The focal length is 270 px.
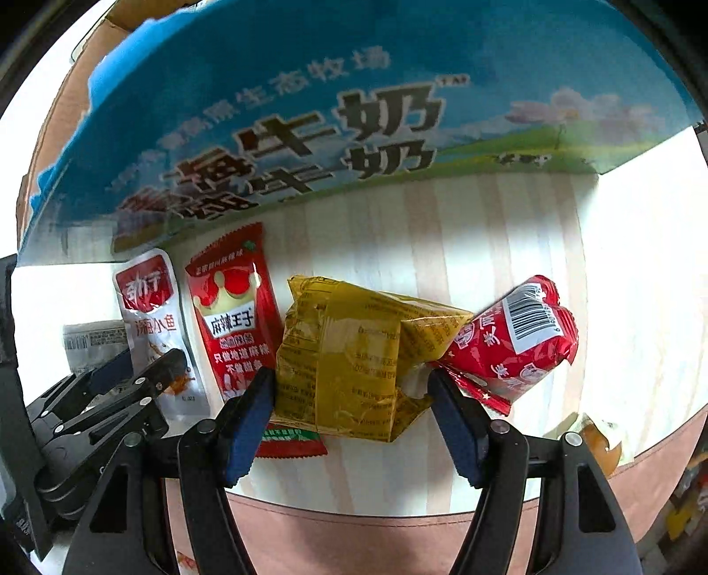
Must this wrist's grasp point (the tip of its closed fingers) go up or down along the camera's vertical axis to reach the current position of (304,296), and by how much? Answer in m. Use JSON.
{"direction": "up", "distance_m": 0.038}

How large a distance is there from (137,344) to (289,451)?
0.451ft

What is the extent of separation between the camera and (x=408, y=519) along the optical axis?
0.141m

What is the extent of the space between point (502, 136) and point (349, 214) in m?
0.080

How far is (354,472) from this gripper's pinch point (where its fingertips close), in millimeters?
70

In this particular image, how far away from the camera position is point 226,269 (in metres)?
0.141

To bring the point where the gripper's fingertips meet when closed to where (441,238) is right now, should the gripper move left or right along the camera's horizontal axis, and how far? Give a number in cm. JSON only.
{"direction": "right", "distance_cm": 4.1}

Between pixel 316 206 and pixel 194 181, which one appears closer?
pixel 194 181

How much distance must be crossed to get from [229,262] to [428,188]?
0.112m

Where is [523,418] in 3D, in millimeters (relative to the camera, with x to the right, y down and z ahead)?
(96, 66, 120)

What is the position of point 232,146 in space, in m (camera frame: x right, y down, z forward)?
(-0.033, -0.043, 0.062)

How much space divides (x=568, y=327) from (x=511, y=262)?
4.2cm

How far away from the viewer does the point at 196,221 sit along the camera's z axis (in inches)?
4.79

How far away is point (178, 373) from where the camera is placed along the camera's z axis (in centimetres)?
14.5

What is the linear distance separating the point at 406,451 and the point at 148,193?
172mm

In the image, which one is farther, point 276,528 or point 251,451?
point 276,528

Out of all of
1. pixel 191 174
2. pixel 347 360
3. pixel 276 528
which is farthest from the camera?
pixel 276 528

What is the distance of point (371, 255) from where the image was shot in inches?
5.14

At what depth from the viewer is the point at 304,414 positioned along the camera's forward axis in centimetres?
10.1

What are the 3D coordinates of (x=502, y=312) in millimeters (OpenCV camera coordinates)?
(66, 5, 108)

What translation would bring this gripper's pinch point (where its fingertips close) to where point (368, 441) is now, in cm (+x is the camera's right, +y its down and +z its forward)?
(0.8, 4.3, 1.0)

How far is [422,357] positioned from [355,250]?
0.199ft

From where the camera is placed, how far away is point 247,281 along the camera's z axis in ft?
0.455

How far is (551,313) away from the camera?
0.096 m

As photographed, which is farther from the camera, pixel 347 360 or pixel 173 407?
pixel 173 407

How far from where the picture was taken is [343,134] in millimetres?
69

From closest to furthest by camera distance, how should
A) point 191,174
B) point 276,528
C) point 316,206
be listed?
point 191,174 → point 316,206 → point 276,528
